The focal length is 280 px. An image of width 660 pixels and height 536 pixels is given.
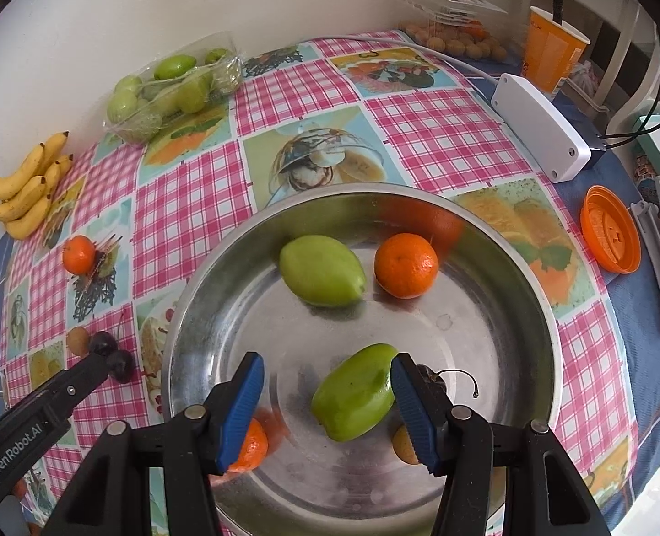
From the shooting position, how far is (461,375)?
0.490ft

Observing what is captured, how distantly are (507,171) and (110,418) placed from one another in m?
0.40

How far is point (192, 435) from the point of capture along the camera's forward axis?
0.06m

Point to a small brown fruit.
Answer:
(403, 442)

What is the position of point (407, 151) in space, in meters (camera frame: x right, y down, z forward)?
(0.064, -0.097, 0.214)

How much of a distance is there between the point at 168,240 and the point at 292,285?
13.1cm

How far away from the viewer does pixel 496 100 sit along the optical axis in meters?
0.22

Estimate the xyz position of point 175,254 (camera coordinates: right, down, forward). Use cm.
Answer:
(-12.5, -1.3, 20.5)

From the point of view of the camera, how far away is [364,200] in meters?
0.17

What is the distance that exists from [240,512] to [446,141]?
0.31 metres

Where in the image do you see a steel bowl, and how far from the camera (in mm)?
[543, 328], 125 mm

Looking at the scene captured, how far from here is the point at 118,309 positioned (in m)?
0.19

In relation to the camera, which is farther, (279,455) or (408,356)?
(279,455)

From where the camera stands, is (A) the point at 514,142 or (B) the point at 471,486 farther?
(A) the point at 514,142

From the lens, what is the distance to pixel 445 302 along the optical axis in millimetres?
166

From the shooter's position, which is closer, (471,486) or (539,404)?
(471,486)

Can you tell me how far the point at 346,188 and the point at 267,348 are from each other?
111 millimetres

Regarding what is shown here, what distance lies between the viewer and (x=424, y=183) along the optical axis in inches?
7.92

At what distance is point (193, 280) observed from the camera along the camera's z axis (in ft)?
0.51
